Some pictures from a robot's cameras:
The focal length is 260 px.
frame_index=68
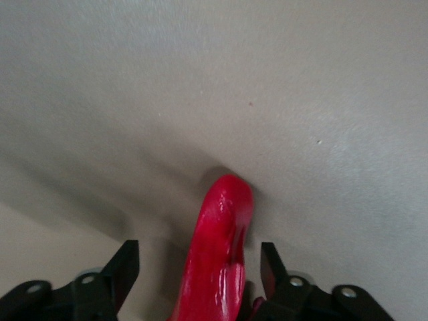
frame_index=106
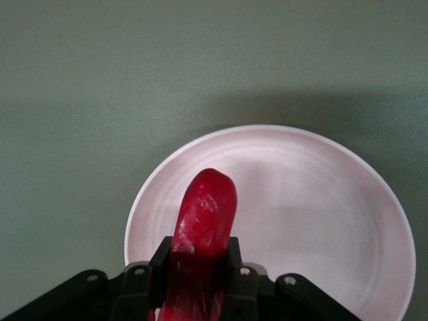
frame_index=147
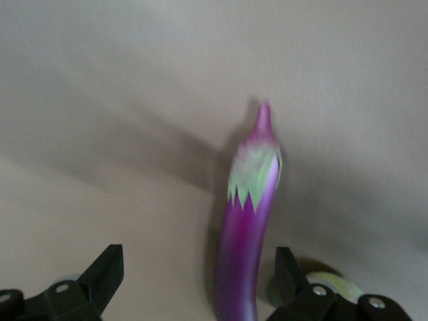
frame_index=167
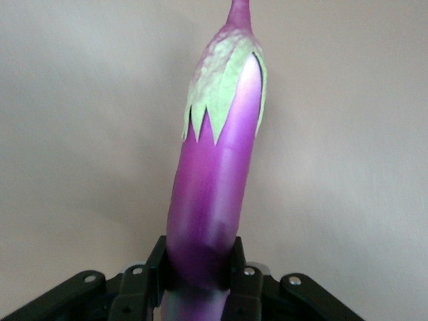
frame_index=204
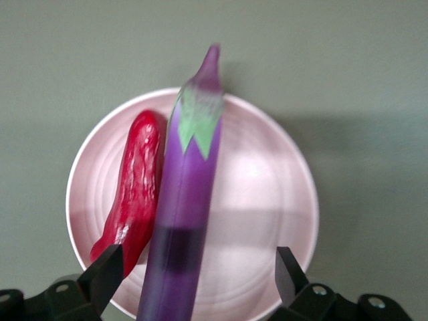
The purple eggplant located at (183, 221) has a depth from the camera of 16.8 centimeters.
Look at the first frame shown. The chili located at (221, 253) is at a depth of 13.0 centimeters.
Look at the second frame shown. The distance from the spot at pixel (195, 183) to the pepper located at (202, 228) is 2.4 centimeters.
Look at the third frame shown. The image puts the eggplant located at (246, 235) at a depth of 20.4 centimeters.
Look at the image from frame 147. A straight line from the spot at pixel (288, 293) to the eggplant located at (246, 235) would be 8.1 centimeters long.
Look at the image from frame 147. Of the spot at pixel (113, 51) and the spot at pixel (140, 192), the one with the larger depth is the spot at pixel (140, 192).
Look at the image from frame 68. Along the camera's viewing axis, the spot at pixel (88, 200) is 16.2 centimeters out.
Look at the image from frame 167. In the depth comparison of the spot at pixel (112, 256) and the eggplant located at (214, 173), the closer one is the eggplant located at (214, 173).
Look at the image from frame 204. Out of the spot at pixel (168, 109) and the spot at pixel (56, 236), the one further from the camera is the spot at pixel (56, 236).
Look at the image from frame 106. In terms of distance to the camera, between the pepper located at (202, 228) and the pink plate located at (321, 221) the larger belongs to the pink plate.
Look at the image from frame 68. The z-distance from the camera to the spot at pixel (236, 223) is 13.3 centimeters.
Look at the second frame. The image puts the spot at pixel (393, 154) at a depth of 18.0 centimeters.
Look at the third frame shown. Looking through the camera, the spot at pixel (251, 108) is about 20.4 centimeters away.
